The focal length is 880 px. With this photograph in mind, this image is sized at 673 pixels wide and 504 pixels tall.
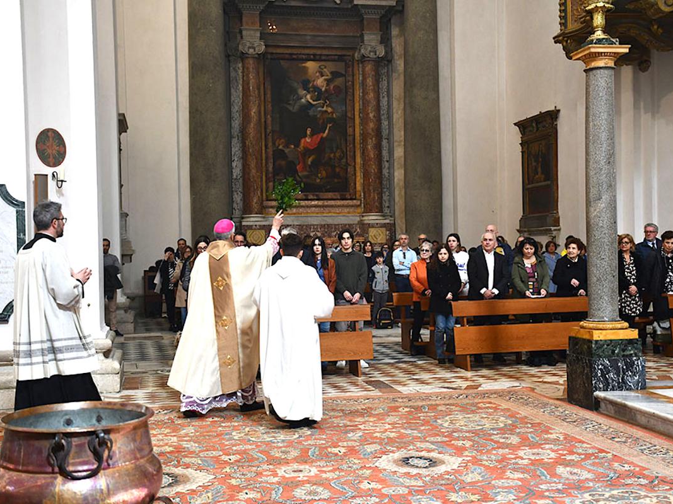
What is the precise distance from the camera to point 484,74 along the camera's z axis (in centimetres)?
1961

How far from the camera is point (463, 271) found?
1151 centimetres

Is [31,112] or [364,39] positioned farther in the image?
[364,39]

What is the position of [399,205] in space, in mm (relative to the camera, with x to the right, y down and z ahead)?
(1476, -1099, 20601)

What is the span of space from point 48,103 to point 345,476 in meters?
5.40

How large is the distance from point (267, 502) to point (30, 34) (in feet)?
19.4

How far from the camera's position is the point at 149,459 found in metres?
3.39

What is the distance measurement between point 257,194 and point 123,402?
16.2 metres

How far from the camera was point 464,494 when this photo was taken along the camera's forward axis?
499cm

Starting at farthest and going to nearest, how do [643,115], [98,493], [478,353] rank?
[643,115] → [478,353] → [98,493]

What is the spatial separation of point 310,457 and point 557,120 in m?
11.8

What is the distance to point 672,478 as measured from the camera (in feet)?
17.4

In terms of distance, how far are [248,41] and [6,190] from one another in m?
12.3

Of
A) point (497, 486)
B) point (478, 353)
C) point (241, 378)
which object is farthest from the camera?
point (478, 353)

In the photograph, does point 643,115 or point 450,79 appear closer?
point 643,115

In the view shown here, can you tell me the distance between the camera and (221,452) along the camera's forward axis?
6142mm

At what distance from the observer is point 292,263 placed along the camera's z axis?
7205mm

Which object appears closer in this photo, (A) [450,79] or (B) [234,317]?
(B) [234,317]

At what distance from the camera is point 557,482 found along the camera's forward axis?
5215 mm

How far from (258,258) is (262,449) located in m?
2.05

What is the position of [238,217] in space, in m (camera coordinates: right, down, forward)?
(-2.19, -0.78, 19.73)

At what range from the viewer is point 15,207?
26.2ft

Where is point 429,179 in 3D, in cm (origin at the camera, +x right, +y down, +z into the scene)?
(206, -162, 1958)
